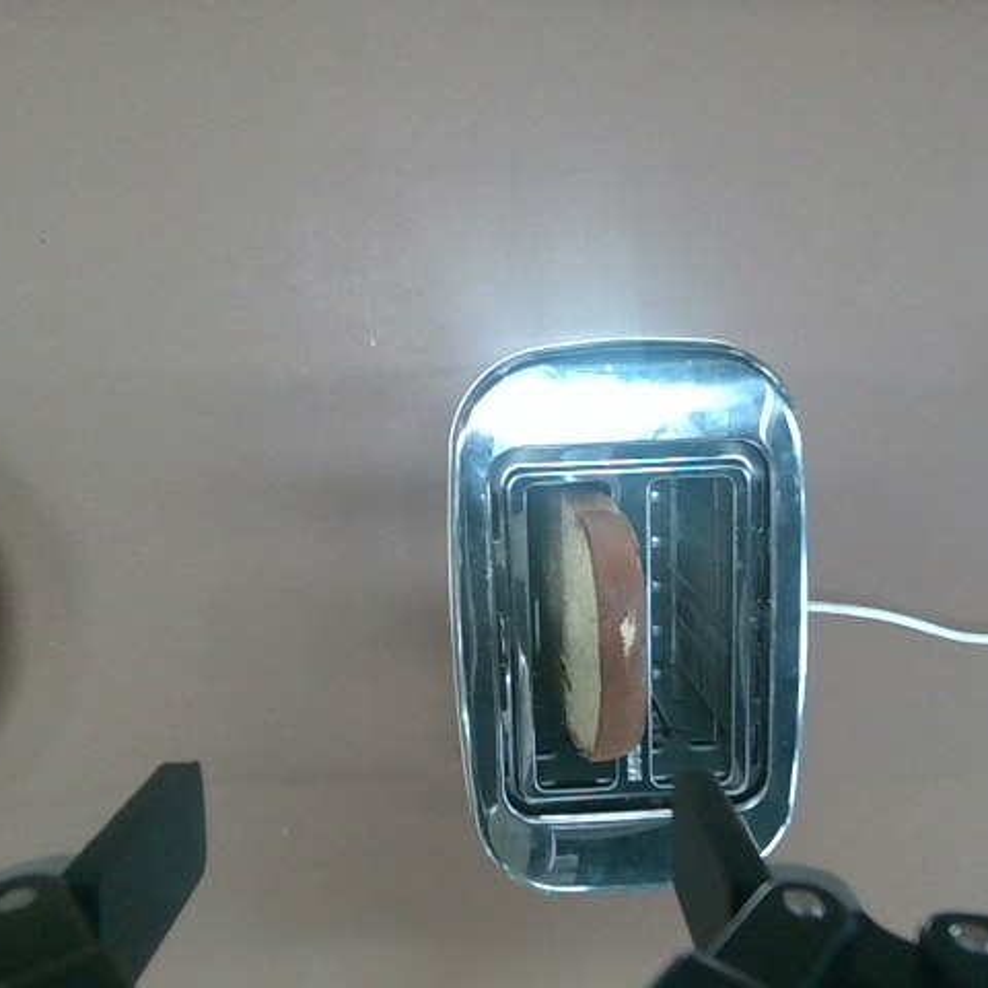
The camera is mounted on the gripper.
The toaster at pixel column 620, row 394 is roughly 155 millimeters across.
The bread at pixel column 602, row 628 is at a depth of 293 millimeters.
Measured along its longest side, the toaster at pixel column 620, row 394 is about 245 millimeters.
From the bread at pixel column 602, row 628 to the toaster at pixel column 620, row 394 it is 98 millimeters.
